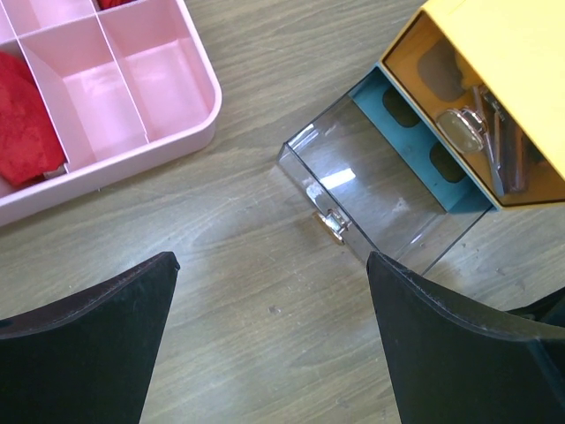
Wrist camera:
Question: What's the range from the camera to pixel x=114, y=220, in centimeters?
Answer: 32.0 cm.

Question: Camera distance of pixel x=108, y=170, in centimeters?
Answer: It's roughly 25.9 cm from the lens.

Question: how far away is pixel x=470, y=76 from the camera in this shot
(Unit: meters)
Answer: About 0.275 m.

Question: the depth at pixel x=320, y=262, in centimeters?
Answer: It's roughly 34.3 cm from the lens.

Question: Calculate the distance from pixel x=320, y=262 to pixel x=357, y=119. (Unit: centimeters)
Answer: Somewhere around 15.2 cm.

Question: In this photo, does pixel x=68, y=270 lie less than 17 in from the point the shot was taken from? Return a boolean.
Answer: true

